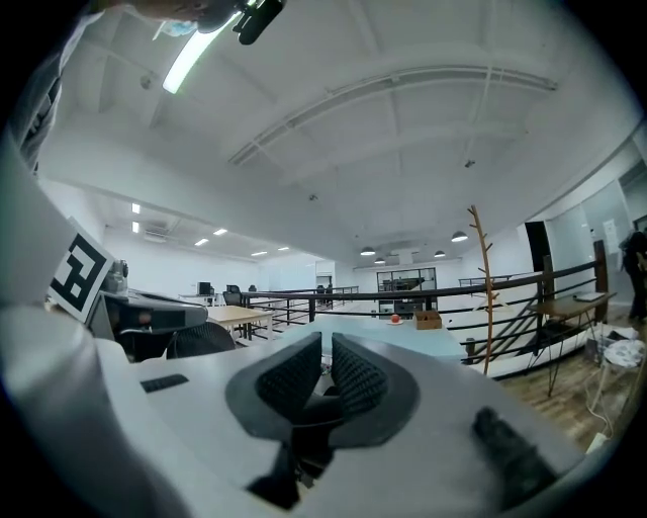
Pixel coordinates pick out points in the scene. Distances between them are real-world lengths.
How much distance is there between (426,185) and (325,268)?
17.508ft

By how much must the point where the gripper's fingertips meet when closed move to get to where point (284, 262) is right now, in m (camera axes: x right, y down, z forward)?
(-2.103, 0.125, 7.582)

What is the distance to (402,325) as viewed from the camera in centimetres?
124.1

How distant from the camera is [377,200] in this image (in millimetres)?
4550

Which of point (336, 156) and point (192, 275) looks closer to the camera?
point (336, 156)

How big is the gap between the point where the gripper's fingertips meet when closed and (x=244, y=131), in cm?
311.9

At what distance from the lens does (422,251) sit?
24.051 ft

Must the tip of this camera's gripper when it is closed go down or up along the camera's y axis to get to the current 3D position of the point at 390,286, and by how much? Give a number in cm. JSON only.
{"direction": "down", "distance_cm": 145.7}

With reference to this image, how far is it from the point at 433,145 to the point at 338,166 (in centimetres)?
217.4

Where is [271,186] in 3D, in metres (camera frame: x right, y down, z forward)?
(-1.329, -1.777, 3.427)

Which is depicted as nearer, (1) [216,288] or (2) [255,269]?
(1) [216,288]

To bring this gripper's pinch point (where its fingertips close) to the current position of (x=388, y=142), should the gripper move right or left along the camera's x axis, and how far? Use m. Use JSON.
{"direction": "right", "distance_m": 1.239}

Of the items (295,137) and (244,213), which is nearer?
(295,137)

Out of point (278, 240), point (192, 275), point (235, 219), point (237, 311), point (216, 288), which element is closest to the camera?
point (237, 311)

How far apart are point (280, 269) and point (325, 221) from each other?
3.695 m

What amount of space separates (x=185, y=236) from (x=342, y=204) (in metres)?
7.309

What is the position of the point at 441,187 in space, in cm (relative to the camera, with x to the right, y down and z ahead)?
(337.1, -208.5, 359.3)

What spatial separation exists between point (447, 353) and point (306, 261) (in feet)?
22.966

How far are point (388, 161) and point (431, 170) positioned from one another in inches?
47.63

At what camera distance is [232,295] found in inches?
119.85

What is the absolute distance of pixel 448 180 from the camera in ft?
10.767

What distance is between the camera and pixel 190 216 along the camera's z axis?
2.009 metres

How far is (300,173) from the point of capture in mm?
3326

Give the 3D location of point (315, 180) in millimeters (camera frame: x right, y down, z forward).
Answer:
(-250, -2023, 3676)

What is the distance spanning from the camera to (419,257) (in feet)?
24.339

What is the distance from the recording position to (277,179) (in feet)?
11.507

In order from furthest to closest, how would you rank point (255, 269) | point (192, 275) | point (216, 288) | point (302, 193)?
point (255, 269)
point (216, 288)
point (192, 275)
point (302, 193)
